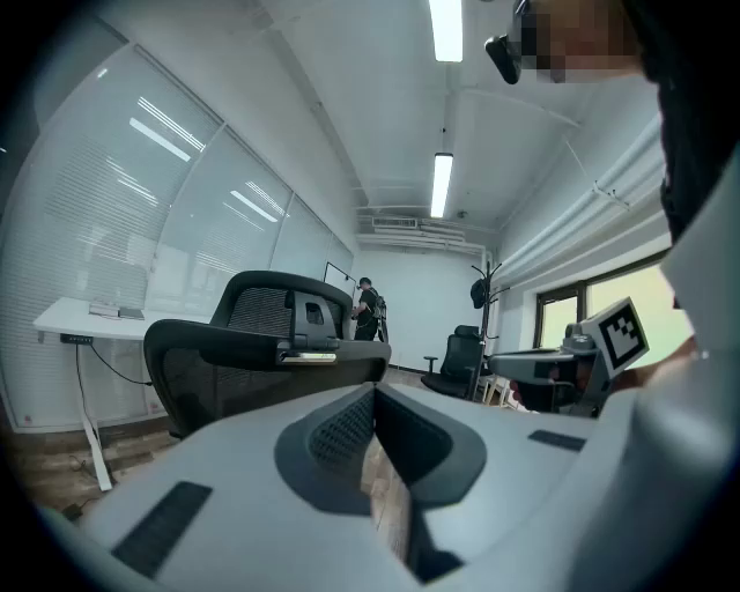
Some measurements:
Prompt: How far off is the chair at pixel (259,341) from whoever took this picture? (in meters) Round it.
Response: Roughly 0.22 meters.

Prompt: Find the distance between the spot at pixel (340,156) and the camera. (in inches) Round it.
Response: Roughly 93 inches.

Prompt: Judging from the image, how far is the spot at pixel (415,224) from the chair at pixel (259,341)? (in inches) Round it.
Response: Roughly 132 inches.

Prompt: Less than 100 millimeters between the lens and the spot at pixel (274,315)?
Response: No.

